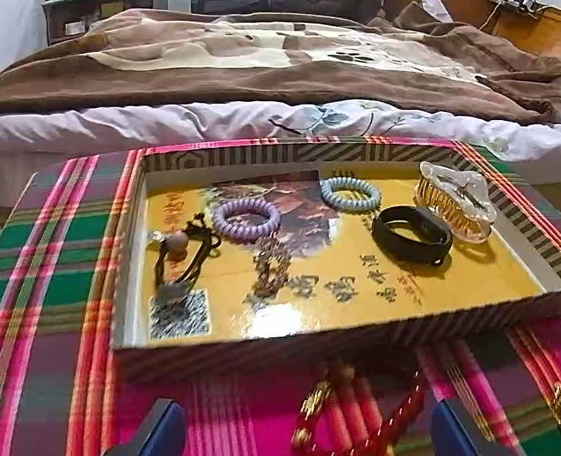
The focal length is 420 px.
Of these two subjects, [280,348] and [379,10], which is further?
[379,10]

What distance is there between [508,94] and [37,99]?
1223 millimetres

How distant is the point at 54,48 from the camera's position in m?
0.904

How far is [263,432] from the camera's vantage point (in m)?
0.193

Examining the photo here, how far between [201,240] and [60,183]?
8.08 inches

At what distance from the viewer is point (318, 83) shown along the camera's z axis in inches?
34.77

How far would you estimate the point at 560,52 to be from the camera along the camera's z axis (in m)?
1.503

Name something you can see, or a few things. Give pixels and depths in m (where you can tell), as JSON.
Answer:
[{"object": "purple coil band", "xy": [247, 220]}, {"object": "shallow tray", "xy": [350, 341], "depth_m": 0.219}, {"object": "bed", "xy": [282, 92], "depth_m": 0.806}, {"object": "blue coil band", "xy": [350, 191]}, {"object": "red bead bracelet", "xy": [357, 422]}, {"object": "black wristband", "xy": [412, 233]}]

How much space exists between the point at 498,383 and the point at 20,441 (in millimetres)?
287

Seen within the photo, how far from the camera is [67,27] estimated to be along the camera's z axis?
2.148m

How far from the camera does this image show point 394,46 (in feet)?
4.801

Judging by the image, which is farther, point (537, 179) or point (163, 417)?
point (537, 179)

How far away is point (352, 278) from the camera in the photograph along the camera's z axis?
0.288m

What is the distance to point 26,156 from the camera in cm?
65.4

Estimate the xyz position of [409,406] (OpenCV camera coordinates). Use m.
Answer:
(0.070, 0.095, 0.201)

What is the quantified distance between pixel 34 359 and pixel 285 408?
161mm

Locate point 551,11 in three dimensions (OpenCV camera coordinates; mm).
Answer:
(1286, -1144, 1527)

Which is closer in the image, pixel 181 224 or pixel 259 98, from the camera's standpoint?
pixel 181 224
